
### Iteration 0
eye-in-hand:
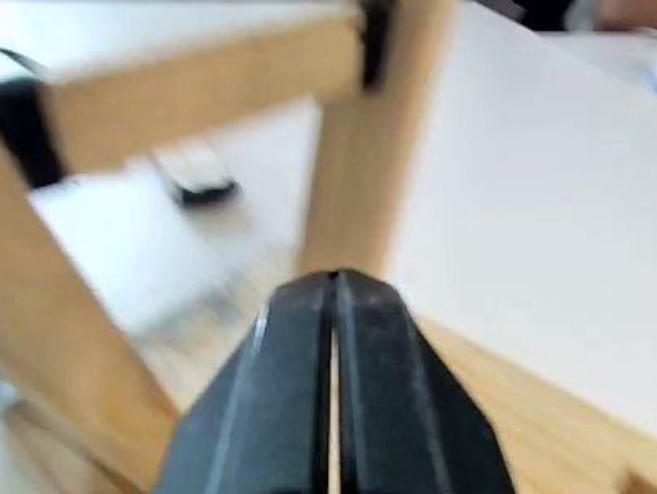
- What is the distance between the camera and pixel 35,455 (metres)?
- ~0.159 metres.
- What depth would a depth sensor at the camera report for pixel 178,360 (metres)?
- ~0.194 metres.

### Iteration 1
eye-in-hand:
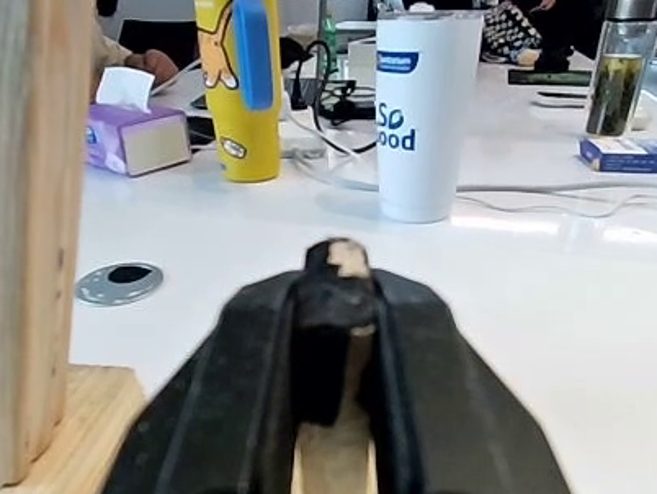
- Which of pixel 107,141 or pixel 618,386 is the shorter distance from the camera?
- Pixel 618,386.
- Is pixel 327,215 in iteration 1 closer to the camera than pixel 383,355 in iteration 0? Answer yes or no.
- No.
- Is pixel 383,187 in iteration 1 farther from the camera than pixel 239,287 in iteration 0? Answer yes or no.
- Yes.
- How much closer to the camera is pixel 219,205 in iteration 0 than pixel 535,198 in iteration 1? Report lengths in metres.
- 0.168 metres.
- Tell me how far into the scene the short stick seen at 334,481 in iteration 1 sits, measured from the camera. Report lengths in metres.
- ~0.085 metres.
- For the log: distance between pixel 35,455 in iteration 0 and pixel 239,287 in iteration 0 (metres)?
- ~0.102 metres.
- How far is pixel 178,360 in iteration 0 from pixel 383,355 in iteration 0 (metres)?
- ~0.147 metres.
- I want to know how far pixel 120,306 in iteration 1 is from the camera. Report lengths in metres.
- ~0.303 metres.
